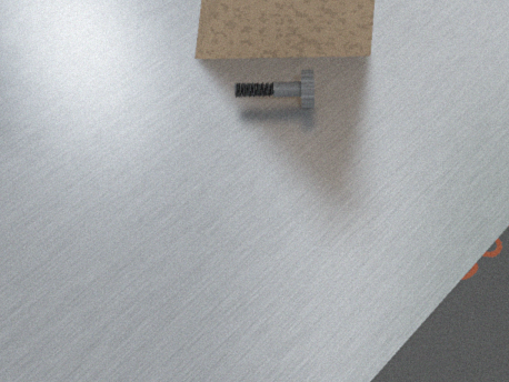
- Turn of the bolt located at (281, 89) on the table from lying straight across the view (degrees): 2
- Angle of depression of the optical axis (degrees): 54
